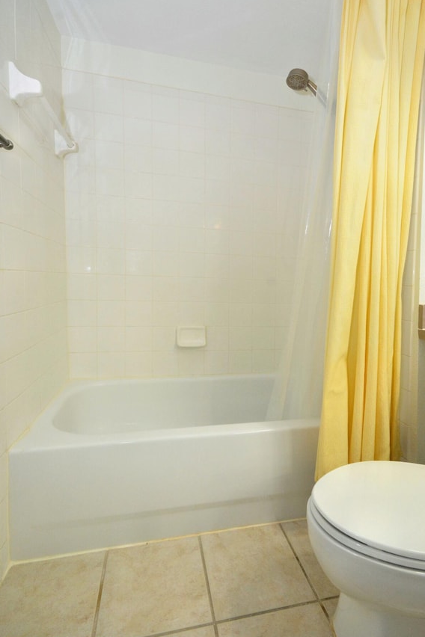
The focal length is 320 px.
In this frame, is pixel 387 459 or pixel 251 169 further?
pixel 251 169

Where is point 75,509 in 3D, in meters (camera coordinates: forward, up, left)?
(1.13, -0.68, 0.48)

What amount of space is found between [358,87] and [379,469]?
1.24 m

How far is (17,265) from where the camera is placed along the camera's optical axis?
119 centimetres

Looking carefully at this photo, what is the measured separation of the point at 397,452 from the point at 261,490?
58cm

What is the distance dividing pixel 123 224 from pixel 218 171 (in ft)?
2.21

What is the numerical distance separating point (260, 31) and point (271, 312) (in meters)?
1.52

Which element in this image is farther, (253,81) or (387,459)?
(253,81)

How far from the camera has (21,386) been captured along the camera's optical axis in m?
1.20

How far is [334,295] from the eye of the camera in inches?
44.4

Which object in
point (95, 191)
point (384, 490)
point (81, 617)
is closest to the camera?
point (384, 490)

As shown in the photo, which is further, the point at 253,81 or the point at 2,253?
the point at 253,81

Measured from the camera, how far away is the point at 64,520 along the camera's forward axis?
3.71ft

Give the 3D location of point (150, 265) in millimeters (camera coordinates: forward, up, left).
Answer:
(1923, 322, 374)

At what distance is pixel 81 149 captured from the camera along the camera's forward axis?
1.79 m

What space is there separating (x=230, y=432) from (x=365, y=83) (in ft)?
4.38

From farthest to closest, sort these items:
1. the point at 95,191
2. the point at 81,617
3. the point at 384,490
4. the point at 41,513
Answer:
the point at 95,191 > the point at 41,513 > the point at 81,617 > the point at 384,490

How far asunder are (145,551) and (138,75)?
2326mm

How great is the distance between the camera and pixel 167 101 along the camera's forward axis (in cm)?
187

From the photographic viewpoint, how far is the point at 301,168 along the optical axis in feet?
5.11

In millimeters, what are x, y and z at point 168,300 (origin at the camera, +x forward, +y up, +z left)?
(1963, 108, 268)

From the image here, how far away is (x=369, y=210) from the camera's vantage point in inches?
43.5

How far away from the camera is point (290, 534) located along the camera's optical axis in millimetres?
1239
